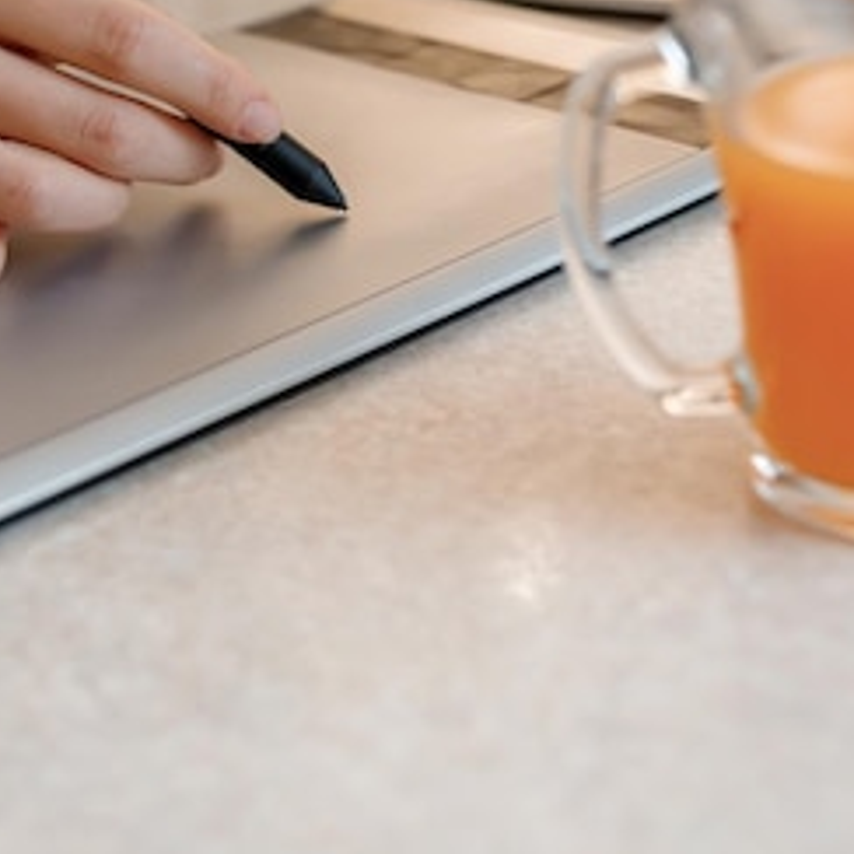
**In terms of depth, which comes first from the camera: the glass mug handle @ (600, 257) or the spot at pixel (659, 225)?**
glass mug handle @ (600, 257)

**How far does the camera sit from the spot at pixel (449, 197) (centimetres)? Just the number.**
59.7

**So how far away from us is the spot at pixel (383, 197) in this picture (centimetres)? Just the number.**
59.7

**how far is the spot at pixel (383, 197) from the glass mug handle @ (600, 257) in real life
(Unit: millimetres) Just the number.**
96

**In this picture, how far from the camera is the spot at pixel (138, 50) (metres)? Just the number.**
0.565

